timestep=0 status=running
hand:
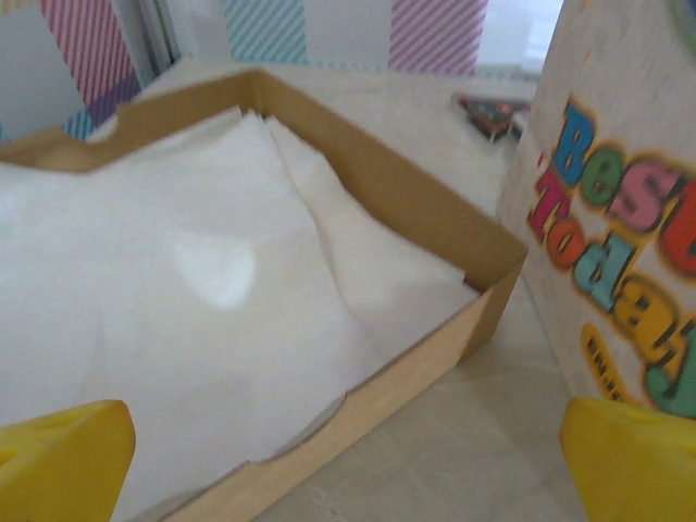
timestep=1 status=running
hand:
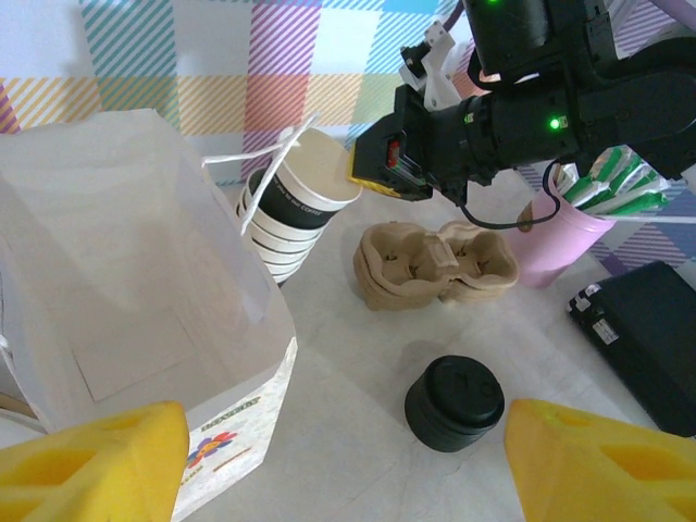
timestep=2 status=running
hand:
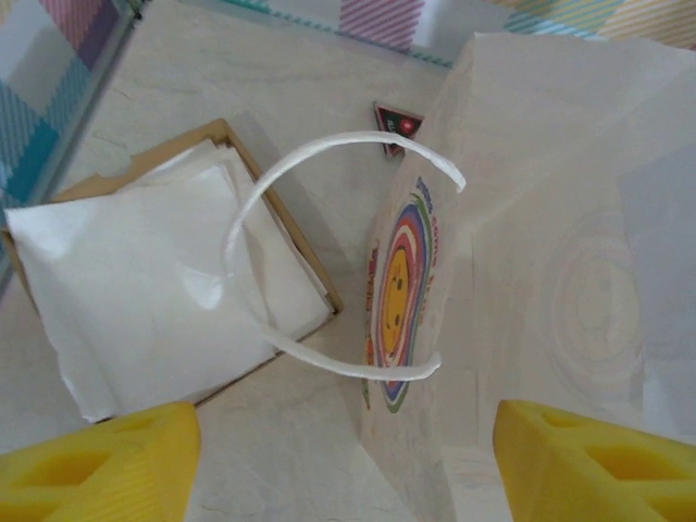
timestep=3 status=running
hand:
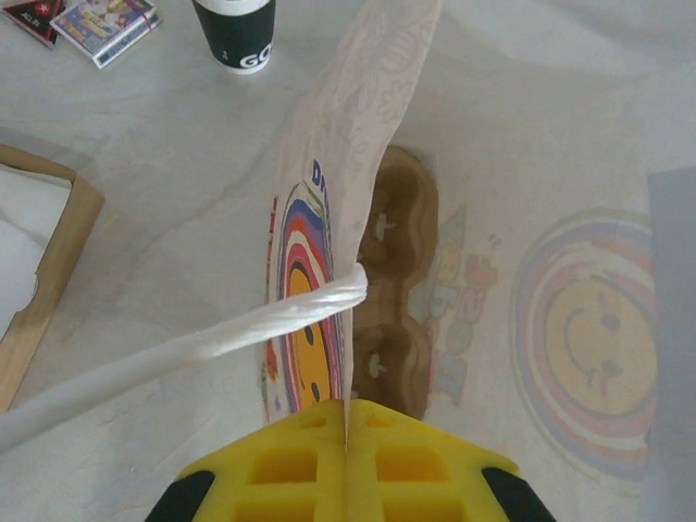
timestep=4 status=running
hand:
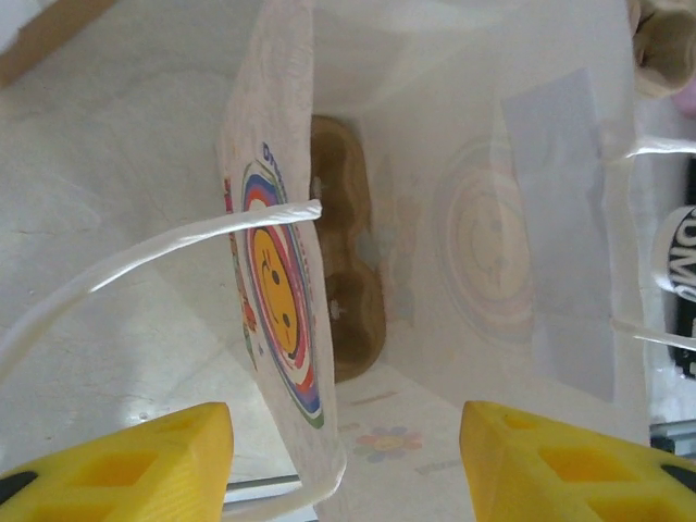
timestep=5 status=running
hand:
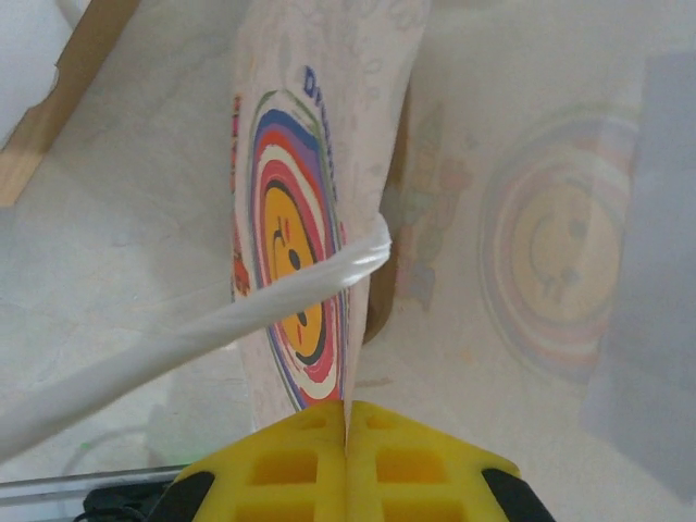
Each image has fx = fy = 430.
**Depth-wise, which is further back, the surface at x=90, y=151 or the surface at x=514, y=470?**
The surface at x=90, y=151.

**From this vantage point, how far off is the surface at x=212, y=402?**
Roughly 38.1 cm.

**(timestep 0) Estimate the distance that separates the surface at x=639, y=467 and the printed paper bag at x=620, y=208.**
Roughly 9.2 cm.

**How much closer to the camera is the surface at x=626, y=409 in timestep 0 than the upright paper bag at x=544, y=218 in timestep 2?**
22.4 cm.

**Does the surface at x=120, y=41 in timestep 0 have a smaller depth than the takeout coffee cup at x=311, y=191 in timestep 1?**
Nope.

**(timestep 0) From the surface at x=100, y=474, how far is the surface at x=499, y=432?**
Roughly 14.0 cm.

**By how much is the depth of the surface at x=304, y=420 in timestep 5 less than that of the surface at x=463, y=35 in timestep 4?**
11.9 cm.

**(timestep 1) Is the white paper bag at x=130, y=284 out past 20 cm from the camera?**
Yep.

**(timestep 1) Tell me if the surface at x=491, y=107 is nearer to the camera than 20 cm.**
Nope.

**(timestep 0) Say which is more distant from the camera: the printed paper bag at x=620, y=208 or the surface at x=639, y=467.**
The printed paper bag at x=620, y=208.

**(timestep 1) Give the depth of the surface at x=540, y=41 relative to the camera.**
Roughly 24.7 cm.

